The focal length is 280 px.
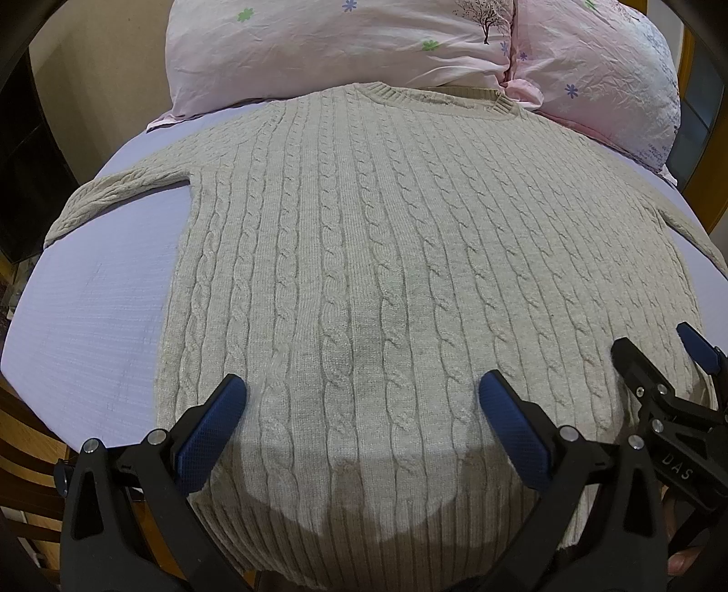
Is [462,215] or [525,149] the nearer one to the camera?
[462,215]

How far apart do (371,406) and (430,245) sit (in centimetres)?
8.4

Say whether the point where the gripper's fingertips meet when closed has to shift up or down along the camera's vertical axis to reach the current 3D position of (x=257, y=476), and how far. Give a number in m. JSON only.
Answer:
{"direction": "down", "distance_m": 0.037}

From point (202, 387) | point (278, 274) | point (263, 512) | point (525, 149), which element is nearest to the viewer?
point (263, 512)

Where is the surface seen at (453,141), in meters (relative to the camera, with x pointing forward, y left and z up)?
(0.192, -0.075, 0.122)

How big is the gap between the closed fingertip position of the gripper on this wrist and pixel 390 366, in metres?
0.024

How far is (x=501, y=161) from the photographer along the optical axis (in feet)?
0.594

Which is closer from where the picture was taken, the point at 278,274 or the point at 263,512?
the point at 263,512

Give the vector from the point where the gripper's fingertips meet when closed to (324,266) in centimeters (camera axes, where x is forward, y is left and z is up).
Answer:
(0.3, 1.7, 4.8)

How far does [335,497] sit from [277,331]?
7.4cm

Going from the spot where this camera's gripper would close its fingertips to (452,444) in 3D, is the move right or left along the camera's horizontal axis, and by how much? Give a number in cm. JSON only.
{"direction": "right", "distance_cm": 3.6}

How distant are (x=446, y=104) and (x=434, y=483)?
317 mm

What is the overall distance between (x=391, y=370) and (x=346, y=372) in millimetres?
18

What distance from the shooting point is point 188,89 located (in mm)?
248

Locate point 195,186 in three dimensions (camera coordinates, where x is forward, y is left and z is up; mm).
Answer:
(171, 122, 80)

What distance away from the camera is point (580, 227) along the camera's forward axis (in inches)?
5.86

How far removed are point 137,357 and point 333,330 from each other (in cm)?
11.3

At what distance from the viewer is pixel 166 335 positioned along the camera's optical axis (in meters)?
0.116

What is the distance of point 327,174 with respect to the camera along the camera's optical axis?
6.65 inches

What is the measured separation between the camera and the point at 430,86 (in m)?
0.247

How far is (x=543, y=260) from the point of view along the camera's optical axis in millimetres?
134

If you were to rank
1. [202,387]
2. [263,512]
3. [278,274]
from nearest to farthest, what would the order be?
[263,512]
[202,387]
[278,274]

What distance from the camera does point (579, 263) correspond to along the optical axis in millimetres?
133

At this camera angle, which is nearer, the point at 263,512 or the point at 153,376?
the point at 263,512

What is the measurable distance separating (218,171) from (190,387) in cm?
15.6

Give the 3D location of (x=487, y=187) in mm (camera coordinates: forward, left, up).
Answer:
(164, -86, 71)

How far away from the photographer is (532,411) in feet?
0.240
